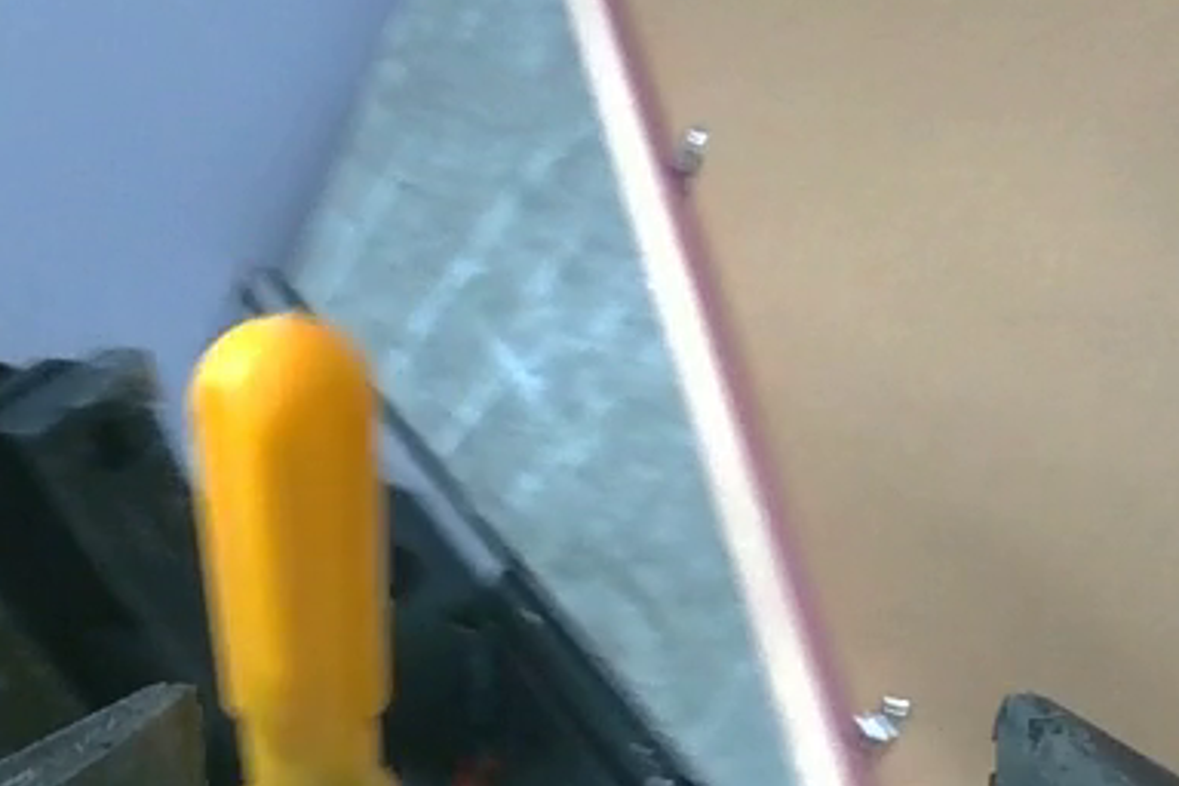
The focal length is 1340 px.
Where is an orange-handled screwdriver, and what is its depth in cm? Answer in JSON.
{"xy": [284, 403], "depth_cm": 12.6}
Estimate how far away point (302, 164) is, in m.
0.65
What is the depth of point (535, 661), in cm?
45.1
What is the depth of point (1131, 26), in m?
0.31
